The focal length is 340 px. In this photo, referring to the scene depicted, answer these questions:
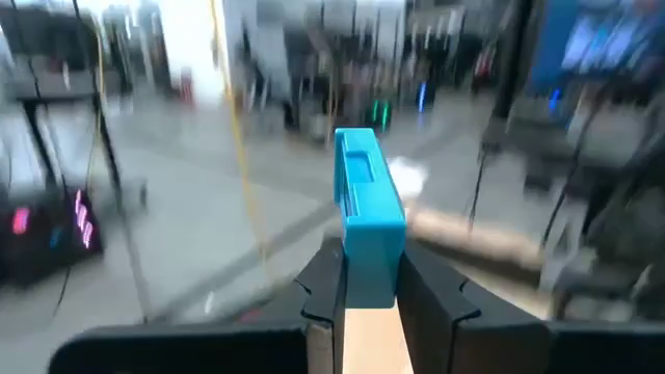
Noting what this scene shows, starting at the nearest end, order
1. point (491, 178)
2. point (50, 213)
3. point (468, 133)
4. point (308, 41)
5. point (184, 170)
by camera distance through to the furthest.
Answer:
point (50, 213), point (491, 178), point (184, 170), point (308, 41), point (468, 133)

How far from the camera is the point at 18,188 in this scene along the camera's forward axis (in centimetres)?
202.3

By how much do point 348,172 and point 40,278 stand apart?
2.399m

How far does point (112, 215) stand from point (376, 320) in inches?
109.48

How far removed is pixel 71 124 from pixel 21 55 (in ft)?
2.943

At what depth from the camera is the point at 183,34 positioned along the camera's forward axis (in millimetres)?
5030

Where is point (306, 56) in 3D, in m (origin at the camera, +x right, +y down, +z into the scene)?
(-0.379, -1.734, 4.347)

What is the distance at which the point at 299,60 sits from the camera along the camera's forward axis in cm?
437.5

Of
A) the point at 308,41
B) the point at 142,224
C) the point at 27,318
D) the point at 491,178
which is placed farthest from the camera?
the point at 308,41

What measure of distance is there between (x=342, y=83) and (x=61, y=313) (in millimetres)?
3817

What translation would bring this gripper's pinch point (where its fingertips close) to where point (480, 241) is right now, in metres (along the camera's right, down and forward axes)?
(0.261, 0.076, 0.517)

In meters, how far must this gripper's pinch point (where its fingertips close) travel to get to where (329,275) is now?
0.034

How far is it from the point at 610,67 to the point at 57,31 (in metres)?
2.766

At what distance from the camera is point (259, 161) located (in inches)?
149.73

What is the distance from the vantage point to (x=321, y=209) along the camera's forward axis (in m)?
2.664

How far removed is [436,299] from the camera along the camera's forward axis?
66 millimetres

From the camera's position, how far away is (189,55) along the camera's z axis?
513.9cm

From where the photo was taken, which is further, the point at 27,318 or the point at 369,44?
the point at 369,44

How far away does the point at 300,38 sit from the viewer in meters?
4.261

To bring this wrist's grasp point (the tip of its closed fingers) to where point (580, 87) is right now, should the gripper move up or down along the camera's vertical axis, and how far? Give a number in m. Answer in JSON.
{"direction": "up", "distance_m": 0.293}

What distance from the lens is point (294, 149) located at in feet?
13.867

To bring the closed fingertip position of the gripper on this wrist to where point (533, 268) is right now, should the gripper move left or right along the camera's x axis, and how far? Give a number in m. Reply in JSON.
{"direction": "right", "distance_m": 0.315}

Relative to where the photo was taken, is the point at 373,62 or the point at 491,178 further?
the point at 373,62

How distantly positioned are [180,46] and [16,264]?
4.262 meters

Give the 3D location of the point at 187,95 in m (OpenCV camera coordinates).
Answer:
(-2.338, -1.512, 5.301)

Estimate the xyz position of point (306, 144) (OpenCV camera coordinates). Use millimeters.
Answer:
(-379, -591, 4366)
